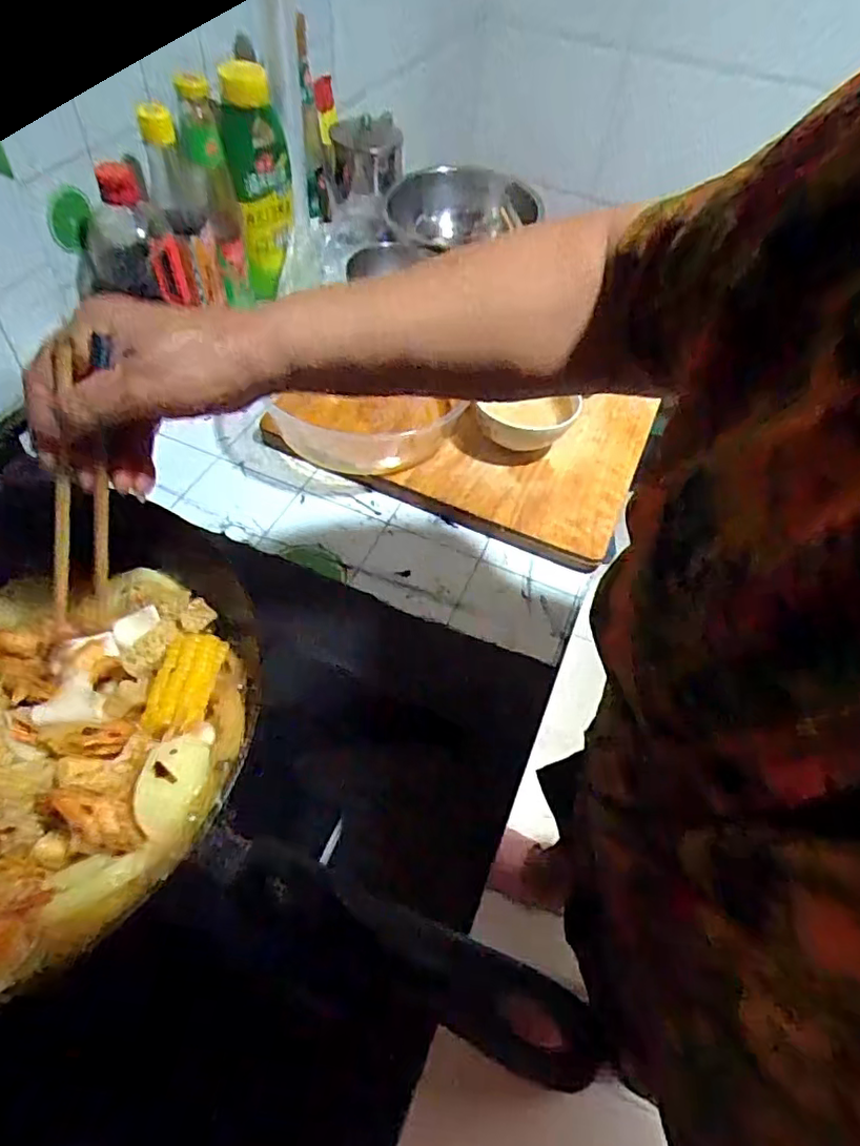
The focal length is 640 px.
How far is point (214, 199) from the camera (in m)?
0.701
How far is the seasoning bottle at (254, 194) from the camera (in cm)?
76.8
